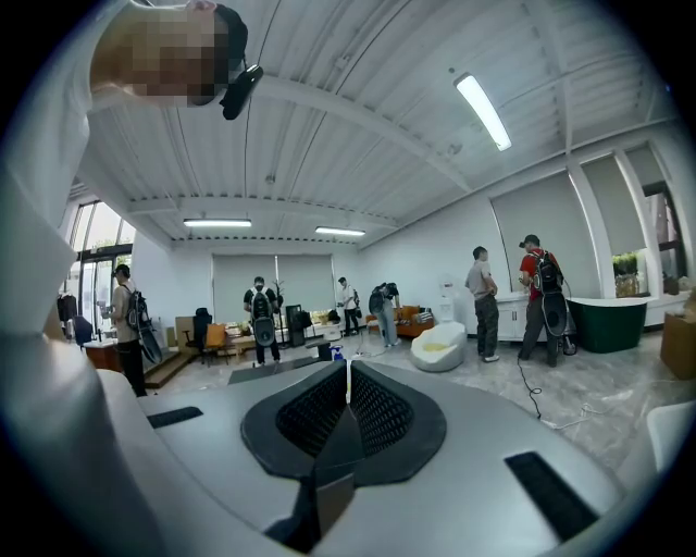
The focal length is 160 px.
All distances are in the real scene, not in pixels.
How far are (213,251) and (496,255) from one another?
612.8 centimetres

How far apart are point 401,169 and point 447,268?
82.08 inches

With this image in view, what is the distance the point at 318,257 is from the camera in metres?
4.868

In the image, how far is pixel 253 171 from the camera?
1734 millimetres

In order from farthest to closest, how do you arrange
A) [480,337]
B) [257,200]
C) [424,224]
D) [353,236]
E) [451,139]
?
1. [353,236]
2. [424,224]
3. [257,200]
4. [480,337]
5. [451,139]

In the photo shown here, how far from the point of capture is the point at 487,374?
4.791 feet

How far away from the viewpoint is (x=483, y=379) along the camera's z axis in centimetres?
141.0

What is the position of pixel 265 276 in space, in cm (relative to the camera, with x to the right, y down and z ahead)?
(-229.8, -9.1, 410.7)

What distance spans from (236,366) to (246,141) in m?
3.447

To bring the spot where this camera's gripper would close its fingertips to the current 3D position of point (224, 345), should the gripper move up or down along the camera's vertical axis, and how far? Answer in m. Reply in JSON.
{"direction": "down", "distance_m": 1.230}

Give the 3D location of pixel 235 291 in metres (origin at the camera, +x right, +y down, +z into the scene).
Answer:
(-2.971, 0.276, 3.687)

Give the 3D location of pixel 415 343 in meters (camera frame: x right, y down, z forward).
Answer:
(0.981, 0.960, 2.315)

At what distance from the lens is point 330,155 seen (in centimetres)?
172.6

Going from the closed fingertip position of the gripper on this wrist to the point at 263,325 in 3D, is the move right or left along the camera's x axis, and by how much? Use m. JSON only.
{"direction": "left", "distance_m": 1.383}

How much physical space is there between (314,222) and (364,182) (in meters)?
1.593

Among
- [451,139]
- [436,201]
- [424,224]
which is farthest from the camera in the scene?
[424,224]

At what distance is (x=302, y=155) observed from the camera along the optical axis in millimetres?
1659

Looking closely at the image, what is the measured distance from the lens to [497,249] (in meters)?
2.279

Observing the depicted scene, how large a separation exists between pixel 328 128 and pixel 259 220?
7.743 ft

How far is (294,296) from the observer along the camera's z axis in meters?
4.442

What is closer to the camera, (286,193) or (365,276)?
(286,193)

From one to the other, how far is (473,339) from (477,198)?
8.746 feet

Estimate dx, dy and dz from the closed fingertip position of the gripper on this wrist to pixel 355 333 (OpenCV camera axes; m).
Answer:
(0.105, 1.413, 4.280)

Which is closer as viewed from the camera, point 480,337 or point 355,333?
point 480,337

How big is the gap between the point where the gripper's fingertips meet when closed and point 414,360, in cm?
240.8

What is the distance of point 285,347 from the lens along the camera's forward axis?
362.3cm
